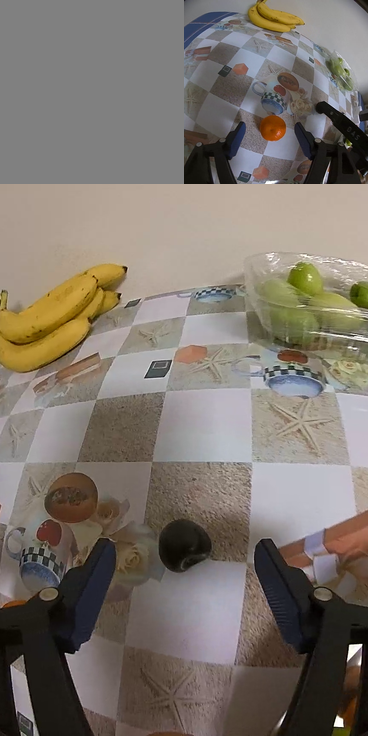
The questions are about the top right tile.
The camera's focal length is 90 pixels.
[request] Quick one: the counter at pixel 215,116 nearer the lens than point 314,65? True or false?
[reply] true
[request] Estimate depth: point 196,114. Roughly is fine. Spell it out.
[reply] ten centimetres
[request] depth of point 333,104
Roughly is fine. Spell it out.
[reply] twenty-two centimetres
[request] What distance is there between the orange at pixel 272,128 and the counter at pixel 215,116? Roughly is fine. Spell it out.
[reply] ten centimetres
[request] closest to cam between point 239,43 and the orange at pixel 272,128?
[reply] the orange at pixel 272,128
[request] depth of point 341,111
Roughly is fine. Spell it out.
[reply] twenty-three centimetres
